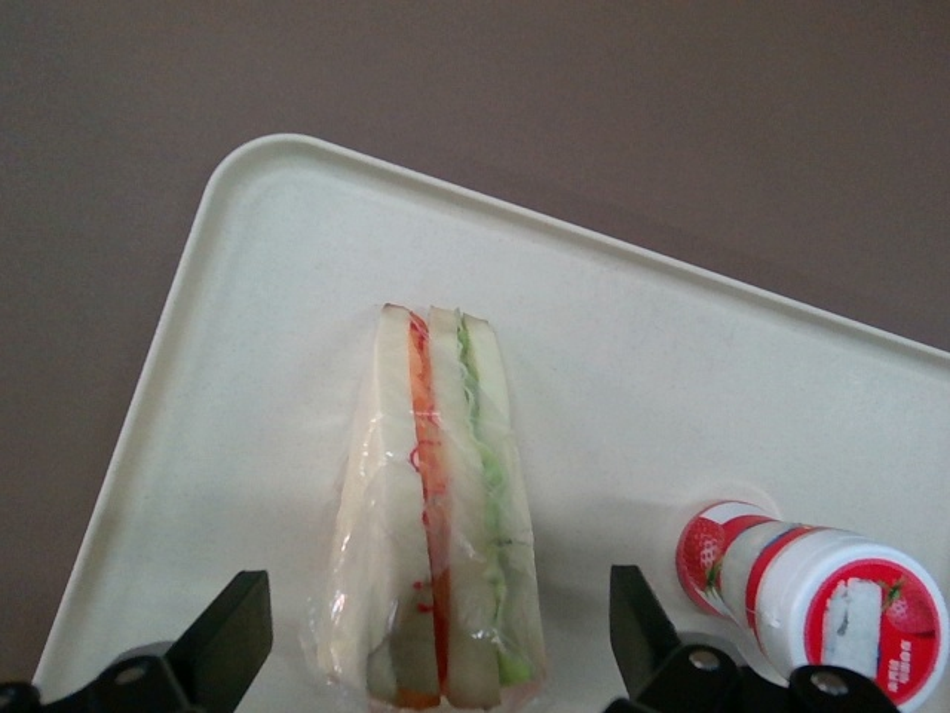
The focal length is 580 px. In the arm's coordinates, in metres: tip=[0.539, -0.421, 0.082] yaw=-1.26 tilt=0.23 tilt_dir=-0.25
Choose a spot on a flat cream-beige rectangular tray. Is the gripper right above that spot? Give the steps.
Flat cream-beige rectangular tray: pixel (266, 297)
Spot straight below the gripper: (436, 547)
Error right in the picture ≈ -0.065 m
Error up in the picture ≈ 0.083 m
Picture right, in the arm's axes = (cos(yaw), sin(yaw)) = (cos(-1.26), sin(-1.26)) = (0.306, -0.952)
Picture up, in the arm's axes = (-sin(yaw), cos(yaw)) = (0.952, 0.306)
Move = error right · picture right + error up · picture up = -0.065 · (0.306, -0.952) + 0.083 · (0.952, 0.306) = (0.059, 0.087) m
New position = tip + move = (0.539, -0.421) + (0.059, 0.087) = (0.598, -0.334) m
Length of the move = √(0.059² + 0.087²) = 0.105 m
Lined up (within 0.02 m)? 0.105 ≥ 0.02, so no
